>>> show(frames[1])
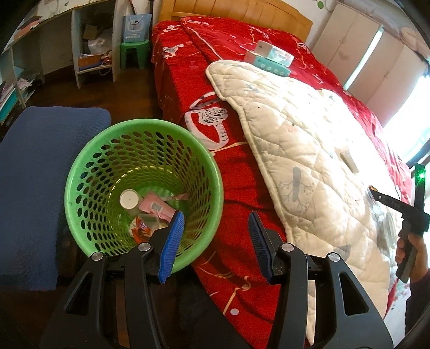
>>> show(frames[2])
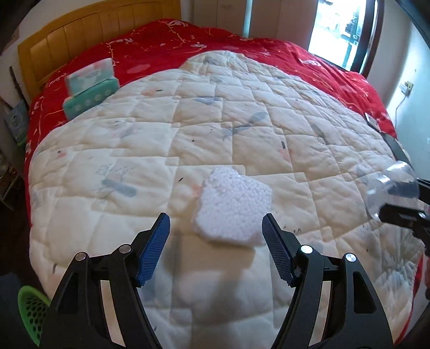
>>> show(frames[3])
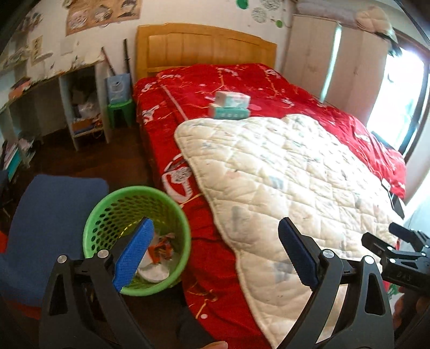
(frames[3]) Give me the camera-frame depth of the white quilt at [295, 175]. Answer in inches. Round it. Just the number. 16
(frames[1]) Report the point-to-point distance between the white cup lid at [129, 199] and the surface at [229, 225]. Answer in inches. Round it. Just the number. 10
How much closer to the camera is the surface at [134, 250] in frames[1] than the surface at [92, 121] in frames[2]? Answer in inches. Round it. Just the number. 6
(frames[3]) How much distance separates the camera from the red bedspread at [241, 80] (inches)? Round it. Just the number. 55
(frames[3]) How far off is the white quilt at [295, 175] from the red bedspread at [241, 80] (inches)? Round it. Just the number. 52
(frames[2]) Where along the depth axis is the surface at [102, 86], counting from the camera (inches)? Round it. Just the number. 11
